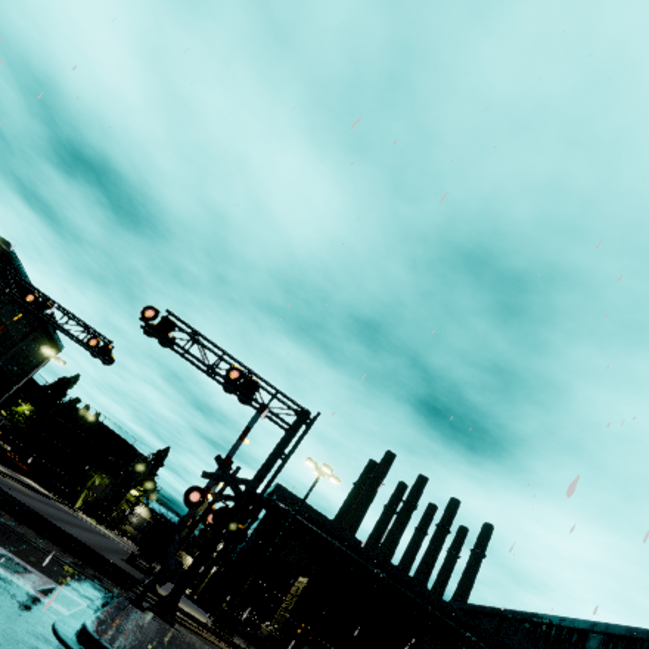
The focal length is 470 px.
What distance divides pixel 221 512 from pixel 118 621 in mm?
5720

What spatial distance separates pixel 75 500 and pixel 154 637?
77.6m

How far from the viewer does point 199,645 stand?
612 inches

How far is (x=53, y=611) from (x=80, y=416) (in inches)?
3212

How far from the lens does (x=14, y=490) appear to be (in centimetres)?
3436

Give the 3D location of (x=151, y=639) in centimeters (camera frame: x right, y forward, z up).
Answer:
(-393, 1120, -741)

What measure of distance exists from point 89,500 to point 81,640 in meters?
77.4

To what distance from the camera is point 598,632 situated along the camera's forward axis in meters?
37.4

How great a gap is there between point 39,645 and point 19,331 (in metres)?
59.5

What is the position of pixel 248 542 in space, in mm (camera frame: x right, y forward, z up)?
(-5869, 38797, -18045)

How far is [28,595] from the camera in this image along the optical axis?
31.6ft

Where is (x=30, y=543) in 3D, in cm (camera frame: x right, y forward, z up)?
(-927, 1607, -715)

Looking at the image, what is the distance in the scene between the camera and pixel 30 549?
49.1 feet

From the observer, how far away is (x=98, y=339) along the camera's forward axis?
28.4 meters

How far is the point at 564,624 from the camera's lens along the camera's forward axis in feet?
134

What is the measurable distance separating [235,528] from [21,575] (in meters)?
7.58

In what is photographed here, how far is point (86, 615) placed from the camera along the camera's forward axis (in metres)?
10.6

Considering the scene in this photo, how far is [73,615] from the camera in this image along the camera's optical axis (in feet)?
32.2
